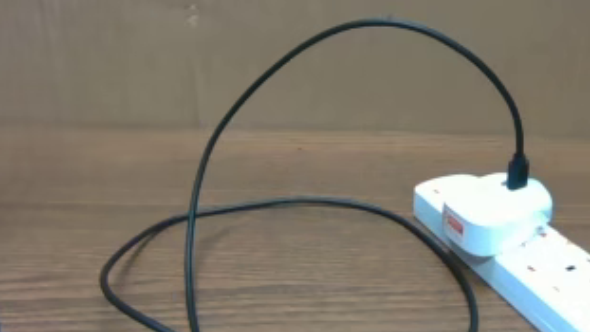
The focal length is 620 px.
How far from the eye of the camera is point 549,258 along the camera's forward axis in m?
0.374

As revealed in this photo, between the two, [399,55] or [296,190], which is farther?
[399,55]

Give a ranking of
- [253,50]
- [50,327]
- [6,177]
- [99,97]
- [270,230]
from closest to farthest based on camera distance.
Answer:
[50,327], [270,230], [6,177], [253,50], [99,97]

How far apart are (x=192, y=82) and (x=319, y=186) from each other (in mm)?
193

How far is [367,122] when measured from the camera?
0.626 metres

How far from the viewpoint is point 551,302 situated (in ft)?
1.124

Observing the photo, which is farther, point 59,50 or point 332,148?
point 59,50

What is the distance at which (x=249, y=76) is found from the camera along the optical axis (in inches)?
24.45

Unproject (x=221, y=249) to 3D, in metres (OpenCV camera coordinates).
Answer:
(-0.052, 0.060, 0.449)

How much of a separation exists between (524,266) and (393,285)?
8.4 centimetres

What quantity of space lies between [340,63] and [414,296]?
28.3 centimetres

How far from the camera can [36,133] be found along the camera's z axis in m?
0.648

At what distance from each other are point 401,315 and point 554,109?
1.077ft

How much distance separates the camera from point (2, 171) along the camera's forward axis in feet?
1.884

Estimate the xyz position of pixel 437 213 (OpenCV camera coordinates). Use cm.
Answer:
(10.1, 3.3, 42.9)

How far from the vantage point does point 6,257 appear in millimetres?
452

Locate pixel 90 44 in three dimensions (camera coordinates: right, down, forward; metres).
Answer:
(-0.202, -0.121, 0.628)

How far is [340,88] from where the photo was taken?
614 millimetres

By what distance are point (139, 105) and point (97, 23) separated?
9.0 centimetres

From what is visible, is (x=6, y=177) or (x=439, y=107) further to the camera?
(x=439, y=107)

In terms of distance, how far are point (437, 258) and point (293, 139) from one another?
0.760 ft

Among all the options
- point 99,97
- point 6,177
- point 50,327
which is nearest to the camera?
point 50,327

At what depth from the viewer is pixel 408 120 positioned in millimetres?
619
